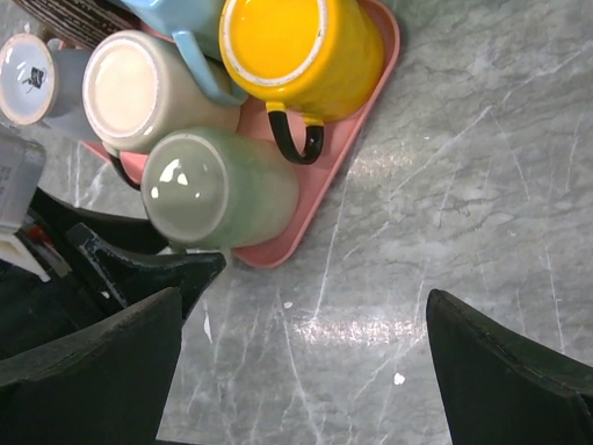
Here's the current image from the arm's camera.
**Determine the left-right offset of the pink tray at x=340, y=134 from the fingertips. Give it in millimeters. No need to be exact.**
right: 19 millimeters

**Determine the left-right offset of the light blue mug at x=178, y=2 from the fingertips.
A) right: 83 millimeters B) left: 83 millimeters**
B) left: 83 millimeters

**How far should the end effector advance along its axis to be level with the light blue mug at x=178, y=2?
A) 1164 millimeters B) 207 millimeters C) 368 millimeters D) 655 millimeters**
B) 207 millimeters

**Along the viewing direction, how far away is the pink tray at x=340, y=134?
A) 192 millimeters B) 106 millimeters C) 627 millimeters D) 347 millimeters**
D) 347 millimeters

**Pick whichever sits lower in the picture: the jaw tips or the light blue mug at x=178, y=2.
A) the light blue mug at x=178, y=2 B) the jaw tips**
B) the jaw tips

